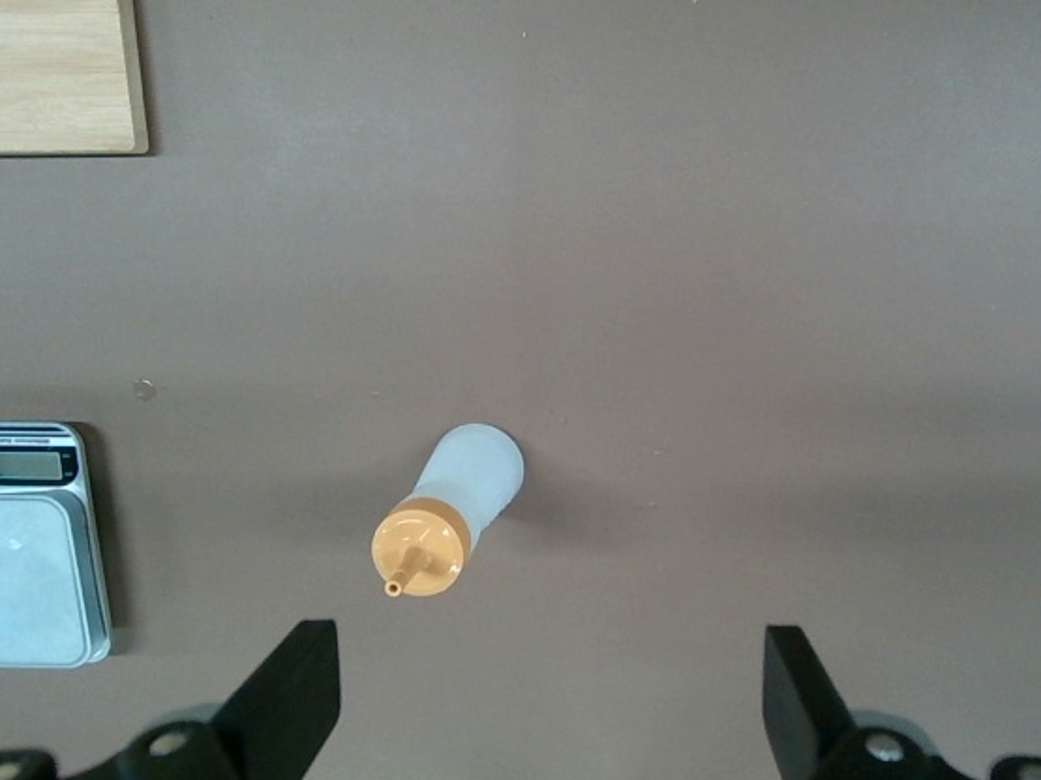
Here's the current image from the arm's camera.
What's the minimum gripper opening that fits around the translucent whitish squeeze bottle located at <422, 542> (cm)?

4.9 centimetres.

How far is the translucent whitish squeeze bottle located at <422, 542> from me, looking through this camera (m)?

0.402 metres.

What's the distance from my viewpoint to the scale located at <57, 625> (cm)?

56.8 centimetres.

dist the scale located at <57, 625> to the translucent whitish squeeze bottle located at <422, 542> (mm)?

385 millimetres.

